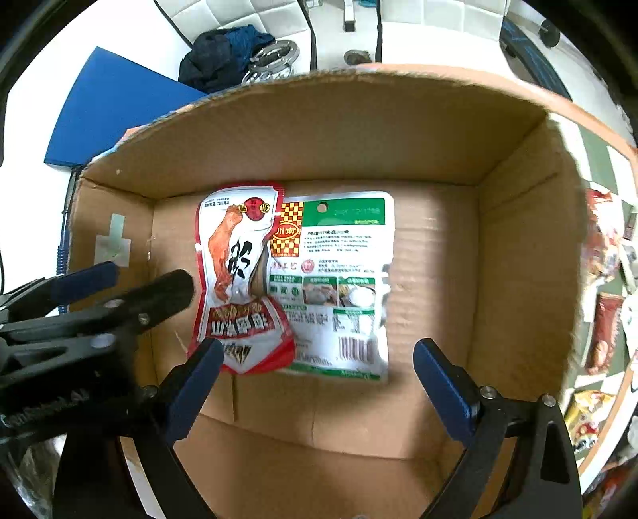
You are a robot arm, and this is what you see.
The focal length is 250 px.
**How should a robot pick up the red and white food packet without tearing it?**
Grip it gently by an edge

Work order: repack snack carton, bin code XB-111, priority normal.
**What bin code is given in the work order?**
XB-111

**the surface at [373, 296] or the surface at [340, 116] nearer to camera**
The surface at [340, 116].

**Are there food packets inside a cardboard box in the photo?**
Yes, there are

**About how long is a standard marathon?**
A standard marathon is about 42.2 kilometres long.

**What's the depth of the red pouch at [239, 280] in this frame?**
174 millimeters.

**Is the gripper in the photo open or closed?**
Open

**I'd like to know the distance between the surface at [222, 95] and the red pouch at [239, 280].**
125 millimeters.

